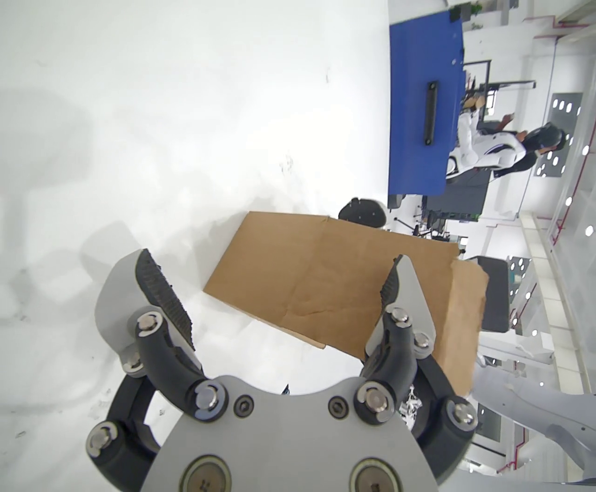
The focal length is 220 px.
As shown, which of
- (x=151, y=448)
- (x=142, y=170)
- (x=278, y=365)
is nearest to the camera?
(x=151, y=448)

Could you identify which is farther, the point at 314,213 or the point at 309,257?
the point at 314,213

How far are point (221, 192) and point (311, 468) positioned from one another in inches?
6.66

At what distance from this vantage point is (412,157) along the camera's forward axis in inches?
21.43

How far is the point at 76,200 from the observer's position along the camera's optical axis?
10.5cm

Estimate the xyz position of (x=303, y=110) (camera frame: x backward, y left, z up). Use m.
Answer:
(-0.240, -0.014, 0.155)

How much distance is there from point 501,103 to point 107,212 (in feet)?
21.017

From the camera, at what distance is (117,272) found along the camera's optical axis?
0.085m

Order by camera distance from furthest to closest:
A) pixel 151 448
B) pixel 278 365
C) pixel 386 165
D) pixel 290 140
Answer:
pixel 386 165, pixel 278 365, pixel 290 140, pixel 151 448

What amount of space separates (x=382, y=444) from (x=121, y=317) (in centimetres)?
8.9

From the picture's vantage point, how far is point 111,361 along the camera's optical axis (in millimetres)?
129

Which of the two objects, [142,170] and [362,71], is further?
[362,71]

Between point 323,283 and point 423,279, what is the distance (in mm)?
59

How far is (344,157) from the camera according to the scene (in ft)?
1.123

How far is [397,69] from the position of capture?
47.6cm

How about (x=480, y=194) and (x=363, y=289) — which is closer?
(x=363, y=289)

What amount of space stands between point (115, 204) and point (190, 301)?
0.083 meters

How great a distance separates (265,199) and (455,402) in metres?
0.195

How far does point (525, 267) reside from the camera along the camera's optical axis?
16.447ft

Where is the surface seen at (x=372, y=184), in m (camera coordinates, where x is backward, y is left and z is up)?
(-0.469, -0.175, 0.142)

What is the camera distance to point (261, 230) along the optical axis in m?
0.180

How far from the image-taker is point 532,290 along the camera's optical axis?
15.708 ft

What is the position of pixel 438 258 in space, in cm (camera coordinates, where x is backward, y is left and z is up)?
(-13.4, -9.1, -0.4)
